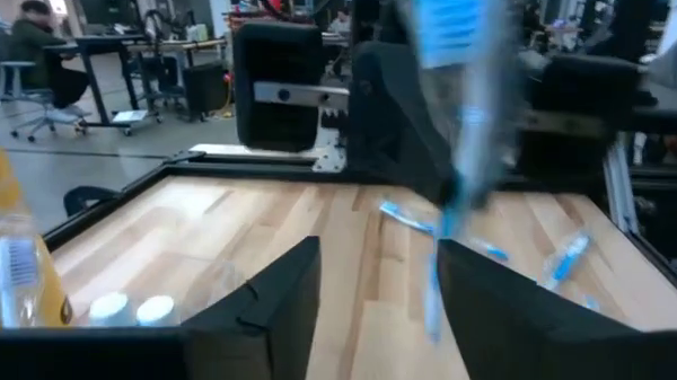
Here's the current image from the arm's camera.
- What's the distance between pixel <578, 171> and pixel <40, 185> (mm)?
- 3393 millimetres
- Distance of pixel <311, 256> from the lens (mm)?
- 91 millimetres
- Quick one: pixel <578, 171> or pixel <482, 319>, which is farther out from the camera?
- pixel <578, 171>
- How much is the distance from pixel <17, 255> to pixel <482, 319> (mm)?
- 252 millimetres
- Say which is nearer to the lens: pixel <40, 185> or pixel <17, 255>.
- pixel <17, 255>
